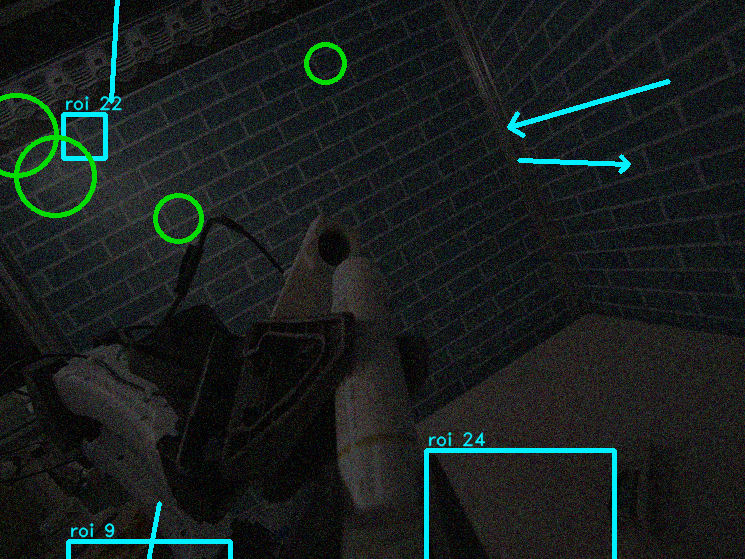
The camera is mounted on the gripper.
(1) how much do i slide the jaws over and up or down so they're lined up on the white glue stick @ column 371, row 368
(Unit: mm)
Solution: 1 mm to the left, then 20 mm up.
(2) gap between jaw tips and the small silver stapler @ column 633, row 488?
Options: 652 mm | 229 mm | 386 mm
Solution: 386 mm
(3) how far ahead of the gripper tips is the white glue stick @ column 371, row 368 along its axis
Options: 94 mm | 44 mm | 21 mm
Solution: 21 mm
